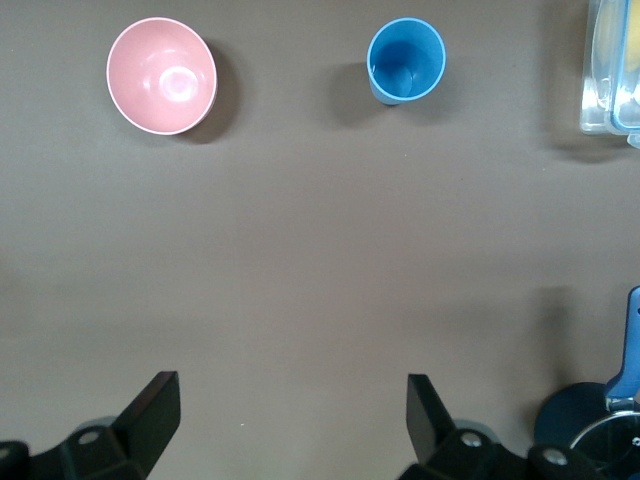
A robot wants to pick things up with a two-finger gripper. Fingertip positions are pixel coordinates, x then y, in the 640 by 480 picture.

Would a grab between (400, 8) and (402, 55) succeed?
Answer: Yes

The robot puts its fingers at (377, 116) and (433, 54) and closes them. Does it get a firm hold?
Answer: No

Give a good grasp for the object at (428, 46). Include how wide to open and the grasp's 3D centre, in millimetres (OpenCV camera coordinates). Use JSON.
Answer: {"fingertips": [[366, 94], [444, 76]], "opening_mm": 90, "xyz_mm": [93, -176, 435]}

